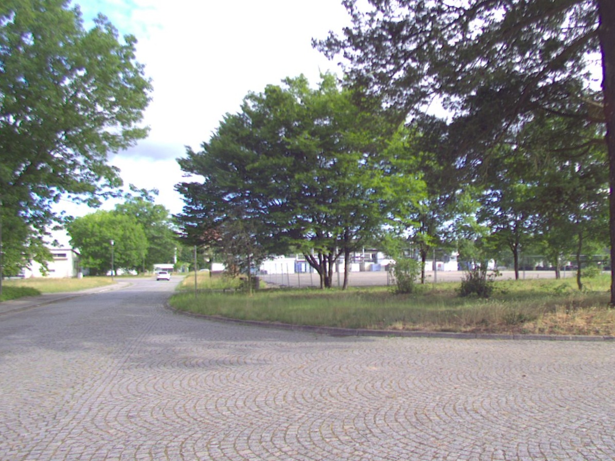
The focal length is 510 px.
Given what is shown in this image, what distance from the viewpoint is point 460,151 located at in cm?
1429

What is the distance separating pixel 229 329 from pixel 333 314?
9.92 feet

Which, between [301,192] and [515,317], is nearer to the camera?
[515,317]

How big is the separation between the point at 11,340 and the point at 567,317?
1295cm

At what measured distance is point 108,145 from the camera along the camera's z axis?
2973cm

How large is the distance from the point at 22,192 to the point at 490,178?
24.5m

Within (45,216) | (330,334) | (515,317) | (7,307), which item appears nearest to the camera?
(515,317)

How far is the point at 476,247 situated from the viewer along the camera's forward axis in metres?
35.5

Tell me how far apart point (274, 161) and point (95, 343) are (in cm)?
1660

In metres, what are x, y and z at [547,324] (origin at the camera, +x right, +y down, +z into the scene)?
(5.45, 2.07, 11.18)

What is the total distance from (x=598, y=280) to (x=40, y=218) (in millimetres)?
37875

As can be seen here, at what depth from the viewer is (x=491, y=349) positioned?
9798mm

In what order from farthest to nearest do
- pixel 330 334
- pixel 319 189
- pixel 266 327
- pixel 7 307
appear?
pixel 7 307 → pixel 319 189 → pixel 266 327 → pixel 330 334

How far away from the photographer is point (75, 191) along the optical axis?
33.2m

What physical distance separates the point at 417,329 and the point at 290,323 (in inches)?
149

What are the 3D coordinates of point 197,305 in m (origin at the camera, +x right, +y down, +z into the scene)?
(-4.26, 2.83, 20.18)

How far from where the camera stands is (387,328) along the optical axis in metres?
12.3

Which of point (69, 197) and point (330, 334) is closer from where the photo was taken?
point (330, 334)

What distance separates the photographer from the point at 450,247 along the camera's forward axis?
110 ft

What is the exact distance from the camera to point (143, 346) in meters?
11.0

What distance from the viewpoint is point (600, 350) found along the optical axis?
9.17 metres

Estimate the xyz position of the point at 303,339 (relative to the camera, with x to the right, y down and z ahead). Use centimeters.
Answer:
(-7, 253, 1210)

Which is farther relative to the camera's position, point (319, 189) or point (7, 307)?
point (7, 307)
